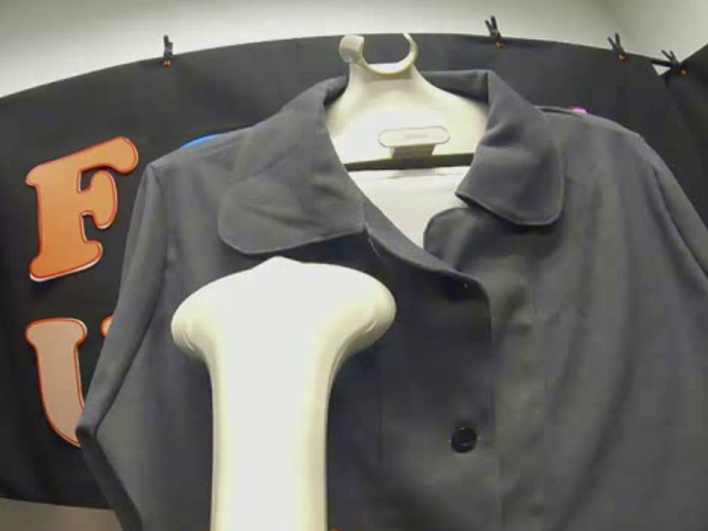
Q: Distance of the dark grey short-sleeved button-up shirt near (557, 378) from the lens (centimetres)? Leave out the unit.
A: 27.5
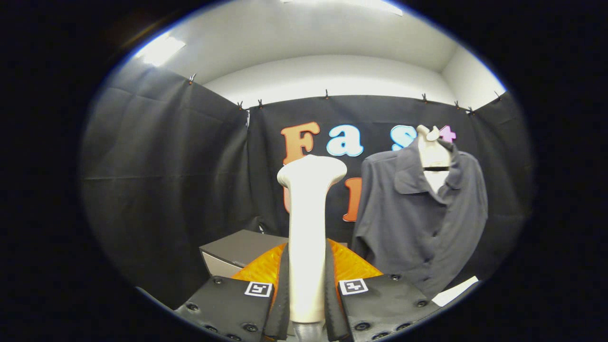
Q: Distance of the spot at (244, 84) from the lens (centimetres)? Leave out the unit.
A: 136.0
